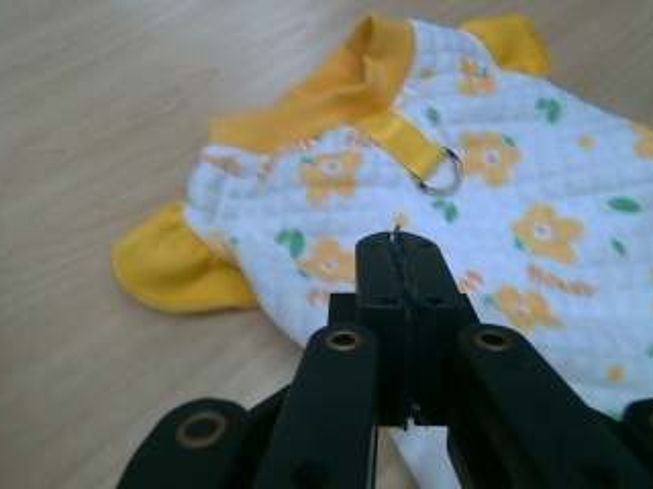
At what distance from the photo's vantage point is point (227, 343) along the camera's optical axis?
0.185 metres

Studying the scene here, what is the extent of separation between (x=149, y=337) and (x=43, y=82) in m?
0.192

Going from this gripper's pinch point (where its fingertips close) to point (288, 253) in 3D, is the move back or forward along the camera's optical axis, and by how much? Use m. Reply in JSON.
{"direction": "forward", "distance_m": 0.077}

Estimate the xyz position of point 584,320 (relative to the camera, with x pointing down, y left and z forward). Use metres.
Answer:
(0.030, -0.102, 0.170)

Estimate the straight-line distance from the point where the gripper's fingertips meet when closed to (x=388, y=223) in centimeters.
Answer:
8.6

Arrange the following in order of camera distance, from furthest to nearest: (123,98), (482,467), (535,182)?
(123,98) > (535,182) > (482,467)

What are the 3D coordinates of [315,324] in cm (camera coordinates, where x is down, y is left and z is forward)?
(2.9, 0.4, 15.7)

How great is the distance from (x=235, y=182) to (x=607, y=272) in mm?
168

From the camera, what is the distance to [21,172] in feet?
0.787

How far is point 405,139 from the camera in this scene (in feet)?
0.693

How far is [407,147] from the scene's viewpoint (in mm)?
210

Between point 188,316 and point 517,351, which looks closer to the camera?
point 517,351

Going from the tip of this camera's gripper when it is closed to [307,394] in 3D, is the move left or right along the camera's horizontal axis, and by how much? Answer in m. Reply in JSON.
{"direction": "left", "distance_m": 0.017}

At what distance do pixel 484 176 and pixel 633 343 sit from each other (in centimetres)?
9.5

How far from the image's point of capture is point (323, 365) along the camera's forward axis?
64mm

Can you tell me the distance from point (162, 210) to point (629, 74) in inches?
11.06

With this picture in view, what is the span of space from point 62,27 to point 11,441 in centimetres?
26.7

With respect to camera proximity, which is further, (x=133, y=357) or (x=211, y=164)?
(x=211, y=164)

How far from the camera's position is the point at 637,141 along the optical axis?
20.1 cm

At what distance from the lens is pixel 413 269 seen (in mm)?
83

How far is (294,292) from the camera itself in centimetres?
16.9

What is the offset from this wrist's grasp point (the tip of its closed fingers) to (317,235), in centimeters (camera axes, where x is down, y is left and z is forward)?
(-1.2, 1.9, 8.0)

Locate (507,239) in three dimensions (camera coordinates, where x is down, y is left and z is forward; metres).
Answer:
(-0.002, -0.079, 0.191)

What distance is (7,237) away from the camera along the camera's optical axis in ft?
0.715

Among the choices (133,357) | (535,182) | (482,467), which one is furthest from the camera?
(535,182)

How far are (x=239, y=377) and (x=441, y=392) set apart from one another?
12.1 cm
